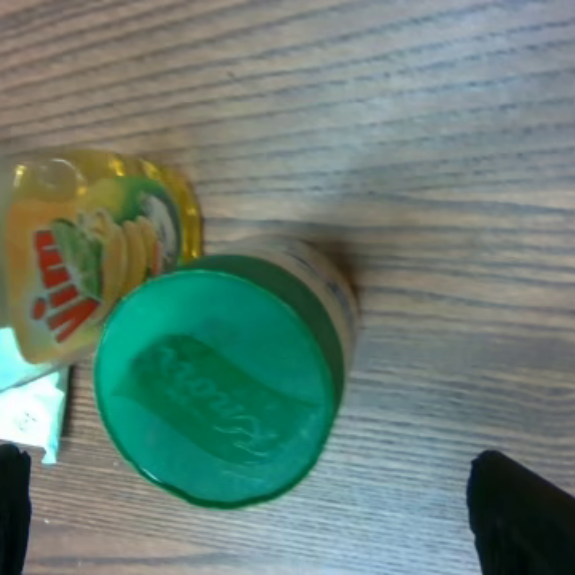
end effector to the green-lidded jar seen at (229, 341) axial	4.1 centimeters
